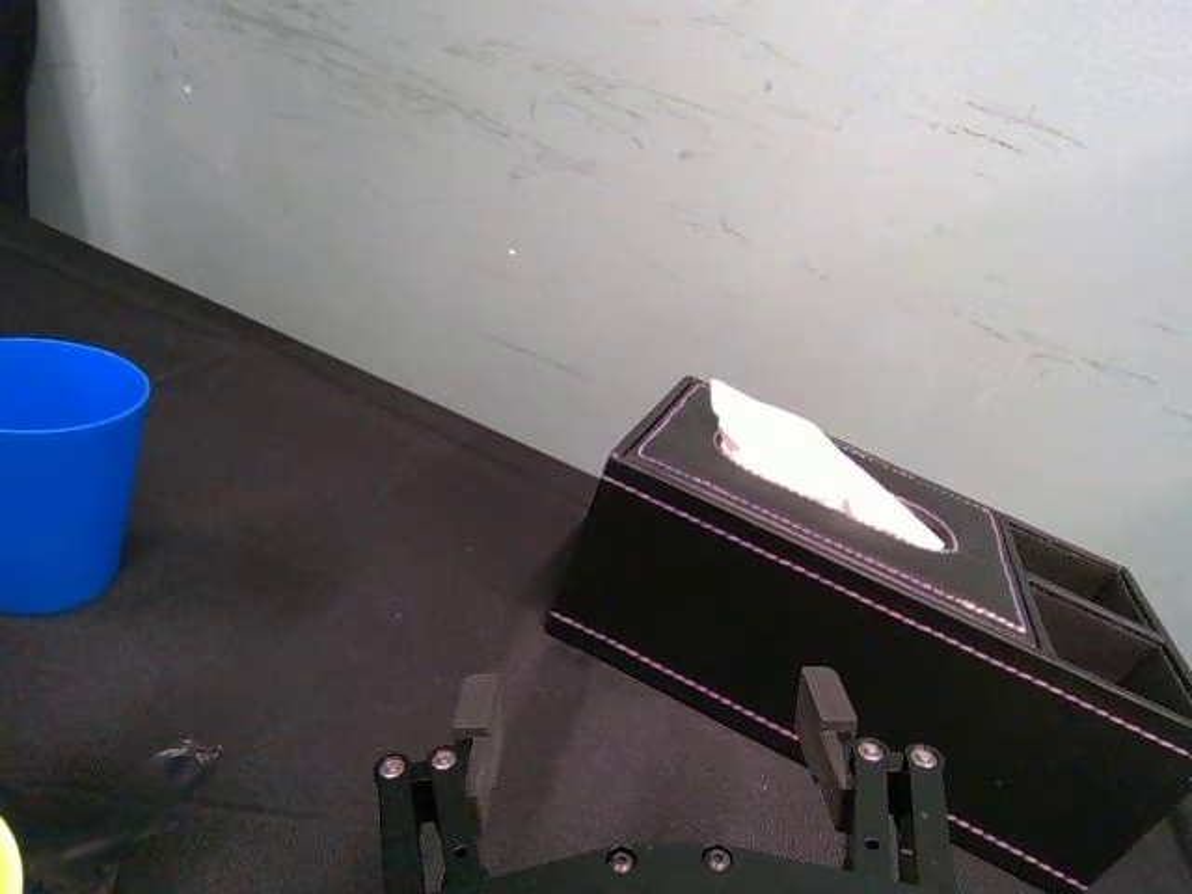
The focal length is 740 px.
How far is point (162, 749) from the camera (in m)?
0.23
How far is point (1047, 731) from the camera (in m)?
0.26
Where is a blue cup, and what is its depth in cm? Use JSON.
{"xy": [71, 399], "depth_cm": 26.6}
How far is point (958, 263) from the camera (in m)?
0.58
